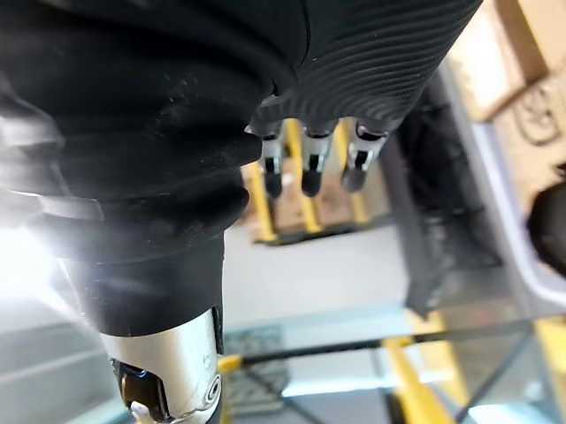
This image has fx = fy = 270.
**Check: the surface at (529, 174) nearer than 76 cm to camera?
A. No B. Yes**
B. Yes

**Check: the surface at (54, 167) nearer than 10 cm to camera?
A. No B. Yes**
B. Yes

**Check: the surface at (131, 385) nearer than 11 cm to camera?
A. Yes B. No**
A. Yes

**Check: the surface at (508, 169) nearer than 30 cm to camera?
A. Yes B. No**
B. No

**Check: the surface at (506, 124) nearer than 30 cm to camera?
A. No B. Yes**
A. No

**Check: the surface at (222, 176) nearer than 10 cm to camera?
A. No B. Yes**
B. Yes

